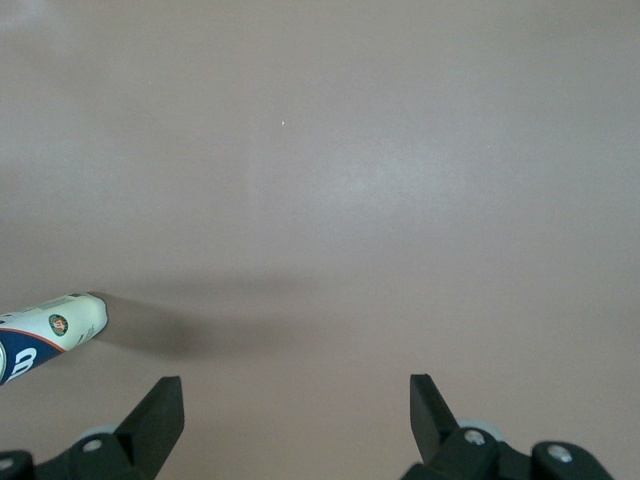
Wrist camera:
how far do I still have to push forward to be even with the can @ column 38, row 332 256 millimetres forward.
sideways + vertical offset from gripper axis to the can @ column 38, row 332 Move the gripper 300 millimetres to the left and 70 millimetres down.
